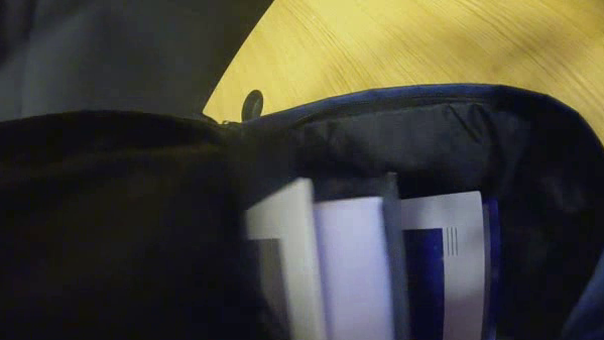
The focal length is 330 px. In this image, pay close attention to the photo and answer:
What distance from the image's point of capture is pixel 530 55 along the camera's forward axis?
16.5 cm

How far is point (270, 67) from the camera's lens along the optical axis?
1.324 ft

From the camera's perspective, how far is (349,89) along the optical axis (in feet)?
0.980

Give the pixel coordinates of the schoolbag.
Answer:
(581, 263)

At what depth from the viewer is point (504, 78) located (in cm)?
18.3

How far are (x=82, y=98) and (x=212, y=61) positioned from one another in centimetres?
21.9

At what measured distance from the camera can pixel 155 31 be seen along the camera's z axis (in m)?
0.380

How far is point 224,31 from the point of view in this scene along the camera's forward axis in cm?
43.6

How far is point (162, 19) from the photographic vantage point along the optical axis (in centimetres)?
36.7

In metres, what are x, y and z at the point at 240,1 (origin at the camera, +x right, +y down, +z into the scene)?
(-0.083, -0.275, 0.396)

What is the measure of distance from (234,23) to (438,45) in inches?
12.60

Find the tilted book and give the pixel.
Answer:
[349, 334]

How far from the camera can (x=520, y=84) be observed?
174mm

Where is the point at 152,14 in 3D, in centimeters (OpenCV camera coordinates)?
(-19.2, -24.3, 35.1)

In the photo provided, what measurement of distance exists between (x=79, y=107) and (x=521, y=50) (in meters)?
0.557

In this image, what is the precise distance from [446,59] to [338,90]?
0.118 metres
